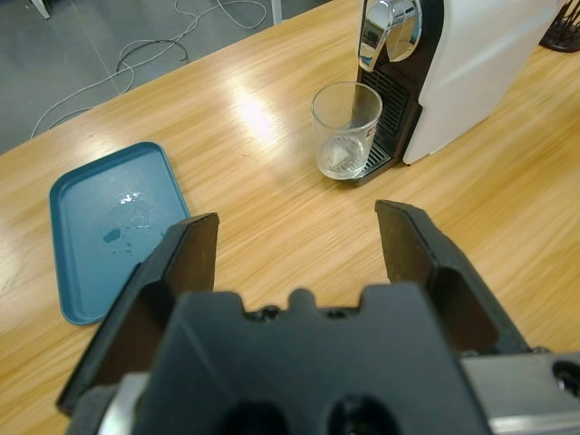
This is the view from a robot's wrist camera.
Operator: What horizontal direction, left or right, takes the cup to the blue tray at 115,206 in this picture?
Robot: left
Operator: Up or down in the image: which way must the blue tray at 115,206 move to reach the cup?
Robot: up
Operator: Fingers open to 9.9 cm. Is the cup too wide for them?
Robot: No.
